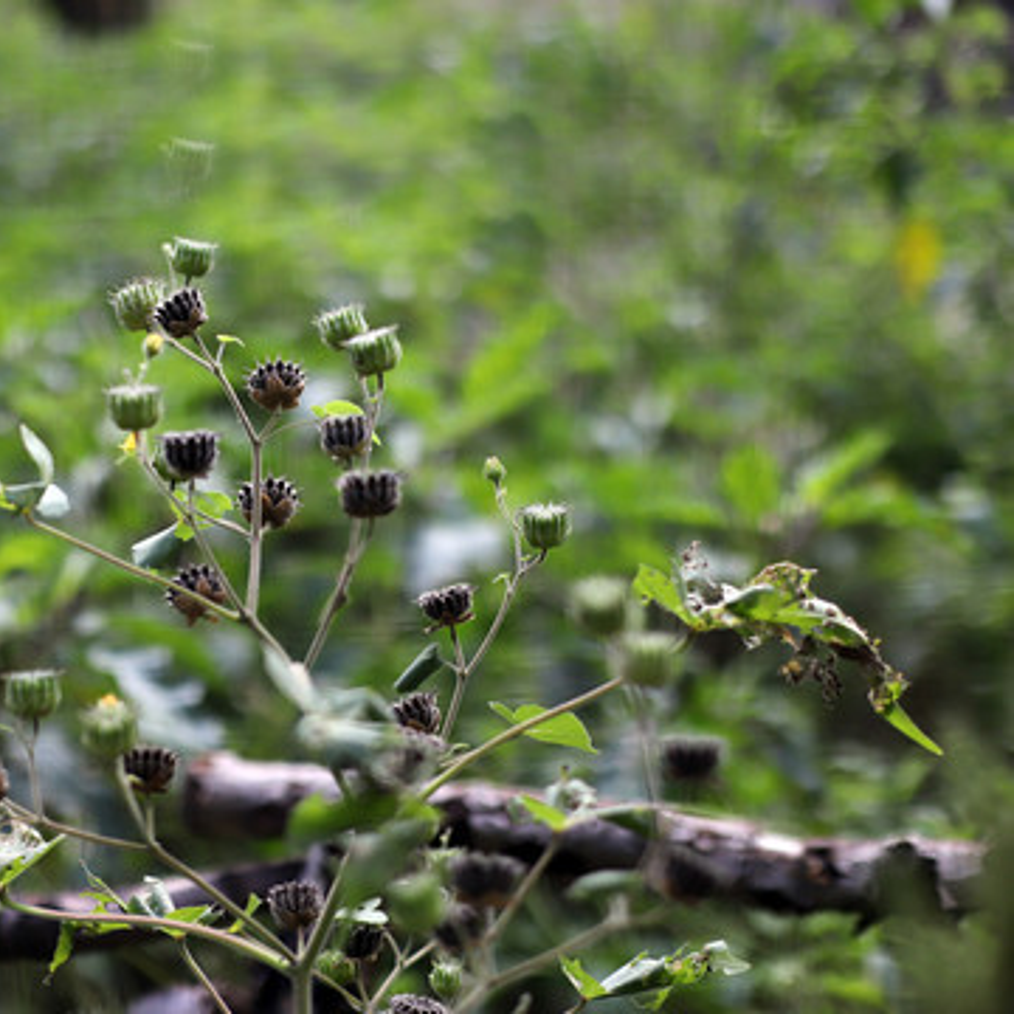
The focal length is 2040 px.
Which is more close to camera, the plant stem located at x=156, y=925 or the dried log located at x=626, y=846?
plant stem

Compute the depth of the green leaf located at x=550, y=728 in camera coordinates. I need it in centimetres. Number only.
73.5

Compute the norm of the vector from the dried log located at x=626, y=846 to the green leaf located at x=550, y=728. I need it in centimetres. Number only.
26.5

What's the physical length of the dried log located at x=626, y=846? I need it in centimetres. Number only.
37.5

